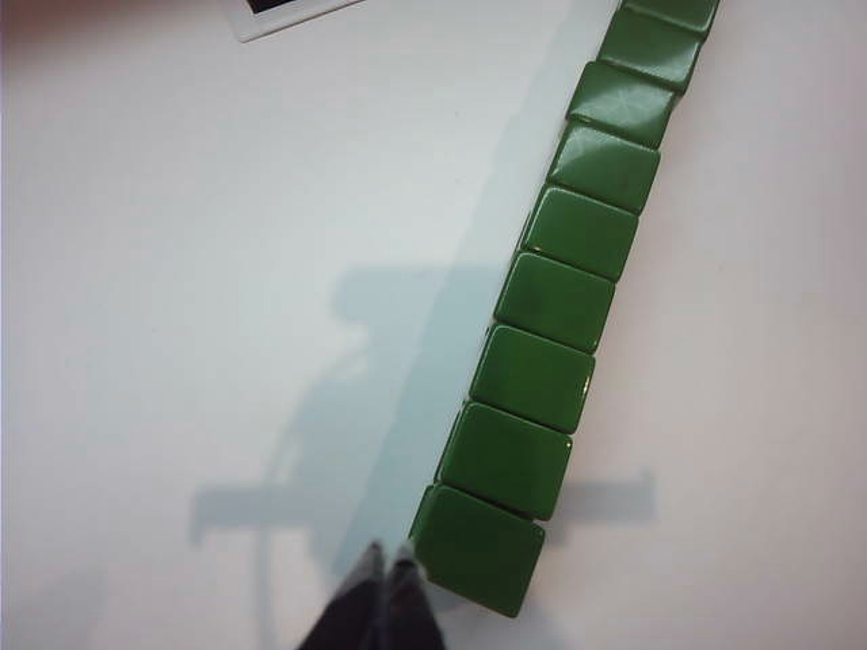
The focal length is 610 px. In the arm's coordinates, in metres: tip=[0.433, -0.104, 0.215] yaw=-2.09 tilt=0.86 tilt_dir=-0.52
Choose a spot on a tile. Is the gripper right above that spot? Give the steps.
Tile: at (477, 549)
Spot straight below the gripper: (418, 559)
Gap right in the image ~ 0.022 m
Gap up in the image ~ 0.004 m
Image right, in the arm's axes = (cos(yaw), sin(yaw)) = (cos(-2.09), sin(-2.09)) = (-0.496, -0.868)
Image up, in the arm's axes = (-sin(yaw), cos(yaw)) = (0.868, -0.496)
Move = gap right * image right + gap up * image up = 0.022 * (-0.496, -0.868) + 0.004 * (0.868, -0.496) = (-0.007, -0.021) m
Target = tip + move = (0.433, -0.104) + (-0.007, -0.021) = (0.426, -0.125) m
Distance to move = sqrt((-0.007)**2 + (-0.021)**2) = 0.022 m
Lined up (within 0.02 m)? 0.022 >= 0.02, so no
